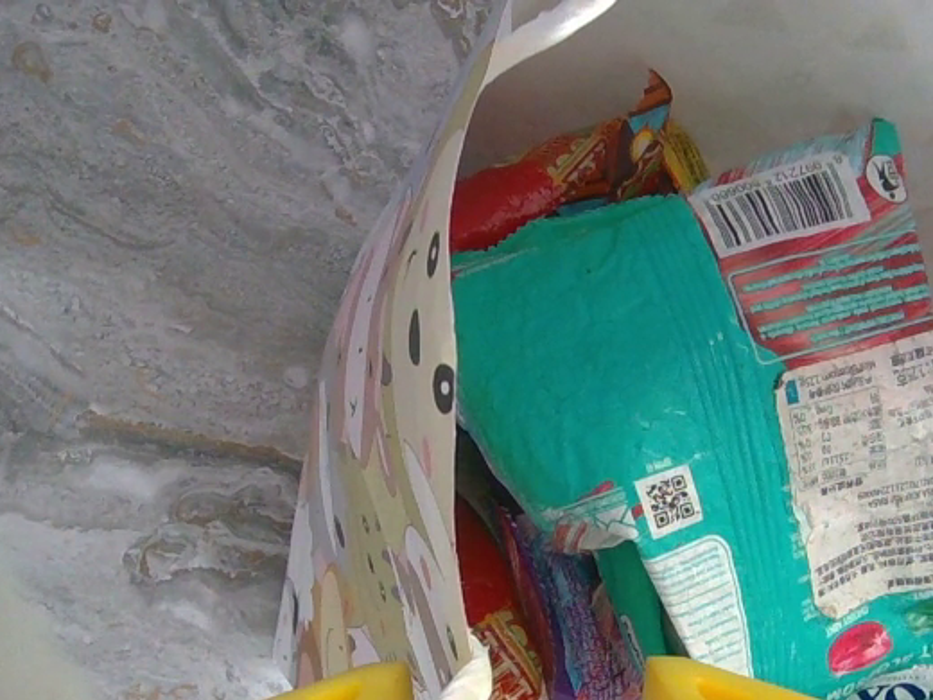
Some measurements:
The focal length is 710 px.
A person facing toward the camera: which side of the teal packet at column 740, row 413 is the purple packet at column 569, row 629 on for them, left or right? right
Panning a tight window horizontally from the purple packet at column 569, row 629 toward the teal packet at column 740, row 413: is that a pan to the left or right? right
